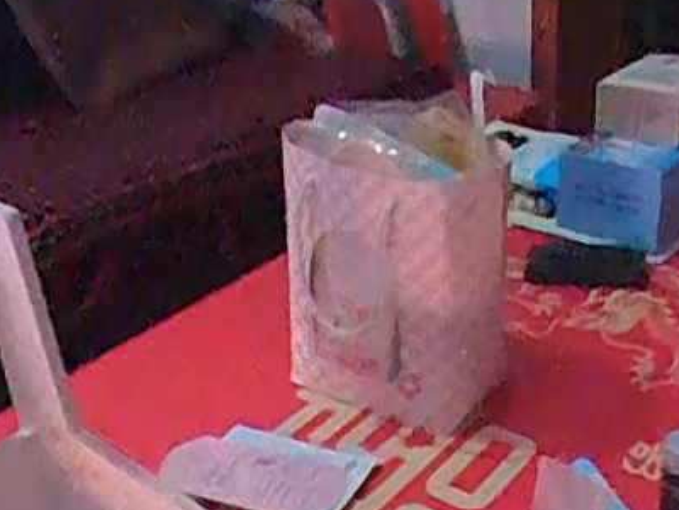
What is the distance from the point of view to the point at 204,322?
855mm

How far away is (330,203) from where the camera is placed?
63.7cm

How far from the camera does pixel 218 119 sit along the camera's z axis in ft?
2.445

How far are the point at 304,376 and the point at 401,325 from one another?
0.112 meters

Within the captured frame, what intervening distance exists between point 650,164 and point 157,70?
0.417 metres

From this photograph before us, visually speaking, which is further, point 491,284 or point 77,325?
point 77,325

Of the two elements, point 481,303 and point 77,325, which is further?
point 77,325

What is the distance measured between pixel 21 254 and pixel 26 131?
0.471m

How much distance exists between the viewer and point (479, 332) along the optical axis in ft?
2.135

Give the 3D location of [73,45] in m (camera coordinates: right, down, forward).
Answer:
(-0.219, -0.173, 0.814)

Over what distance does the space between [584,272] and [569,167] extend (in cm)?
10.1

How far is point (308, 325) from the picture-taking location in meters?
0.700

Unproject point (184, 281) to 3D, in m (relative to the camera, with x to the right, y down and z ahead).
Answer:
(-0.136, 0.023, 0.864)

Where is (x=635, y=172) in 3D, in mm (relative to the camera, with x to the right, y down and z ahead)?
(255, -71, 820)

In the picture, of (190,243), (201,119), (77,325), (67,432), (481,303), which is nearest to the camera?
(67,432)

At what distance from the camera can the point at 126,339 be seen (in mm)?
925

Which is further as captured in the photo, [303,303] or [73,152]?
[73,152]

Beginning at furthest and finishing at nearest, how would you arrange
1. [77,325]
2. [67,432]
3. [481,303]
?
[77,325] → [481,303] → [67,432]

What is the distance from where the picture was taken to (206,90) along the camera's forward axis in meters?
0.744

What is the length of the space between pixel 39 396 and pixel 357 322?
0.250 meters

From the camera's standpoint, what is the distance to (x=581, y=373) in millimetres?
736

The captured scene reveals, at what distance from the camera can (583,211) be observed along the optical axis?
895 mm

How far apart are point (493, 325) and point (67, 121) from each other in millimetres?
422
